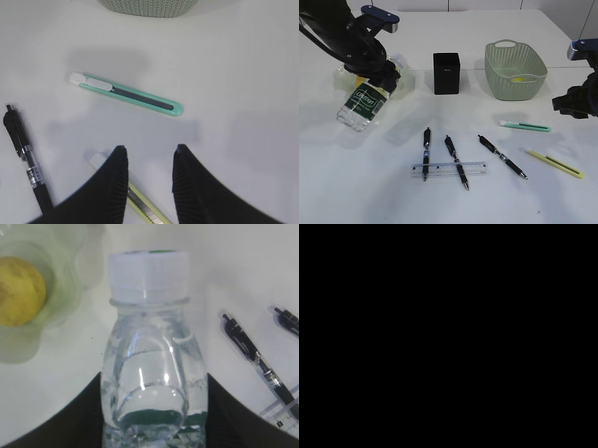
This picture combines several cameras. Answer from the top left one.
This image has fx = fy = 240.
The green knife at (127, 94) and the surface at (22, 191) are 5.6 inches apart.
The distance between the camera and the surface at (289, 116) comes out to 10.4 inches.
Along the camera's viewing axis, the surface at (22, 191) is 9.6 inches out.
